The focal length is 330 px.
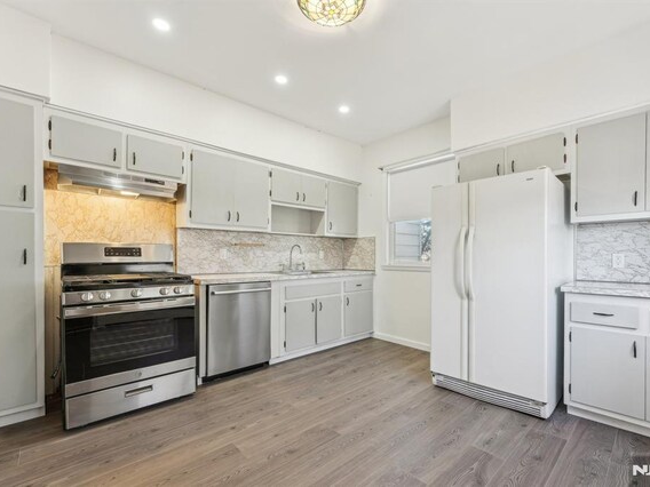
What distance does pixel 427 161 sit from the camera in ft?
13.7

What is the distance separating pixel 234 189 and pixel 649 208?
361 cm

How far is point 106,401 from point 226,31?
287cm

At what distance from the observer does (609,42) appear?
8.11 ft

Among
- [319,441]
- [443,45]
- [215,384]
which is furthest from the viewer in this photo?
[215,384]

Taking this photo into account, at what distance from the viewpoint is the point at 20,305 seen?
2.39 m

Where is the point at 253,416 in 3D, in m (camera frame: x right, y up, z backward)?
(-0.53, -1.30, -2.47)

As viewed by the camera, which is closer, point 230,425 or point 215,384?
point 230,425

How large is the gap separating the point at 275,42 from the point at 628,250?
333cm

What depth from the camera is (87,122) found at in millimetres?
2721

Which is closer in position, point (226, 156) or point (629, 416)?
point (629, 416)

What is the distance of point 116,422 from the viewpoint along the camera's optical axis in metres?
2.41

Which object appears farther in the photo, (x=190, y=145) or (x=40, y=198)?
(x=190, y=145)

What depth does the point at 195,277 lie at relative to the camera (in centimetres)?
328

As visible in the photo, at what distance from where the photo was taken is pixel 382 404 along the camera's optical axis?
2658 mm

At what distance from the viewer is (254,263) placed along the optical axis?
4.13 meters

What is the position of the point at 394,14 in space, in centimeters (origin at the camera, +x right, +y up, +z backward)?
(49, 160, -227)

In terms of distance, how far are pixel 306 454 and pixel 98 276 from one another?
222 centimetres

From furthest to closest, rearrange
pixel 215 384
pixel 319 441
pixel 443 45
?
pixel 215 384, pixel 443 45, pixel 319 441

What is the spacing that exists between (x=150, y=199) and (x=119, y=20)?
4.90 feet

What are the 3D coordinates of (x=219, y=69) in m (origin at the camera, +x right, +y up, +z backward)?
(-0.96, 1.59, -3.02)

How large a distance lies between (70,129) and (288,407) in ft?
9.14

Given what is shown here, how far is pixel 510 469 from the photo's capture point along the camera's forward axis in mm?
1837
